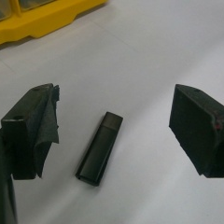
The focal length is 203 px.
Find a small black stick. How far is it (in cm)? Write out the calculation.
Position in the image: (100, 147)
Edge pixels: (90, 144), (110, 152)
Size in the image = sqrt((110 - 90)^2 + (152 - 144)^2) = 22 px
Actual size ≈ 1.6 cm
Depth = focal length * actual size / size in the image = 203 * 1.6 / 22 = 14.8 cm
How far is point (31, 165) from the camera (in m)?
0.08
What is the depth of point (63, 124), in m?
0.17
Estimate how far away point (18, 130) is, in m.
0.07
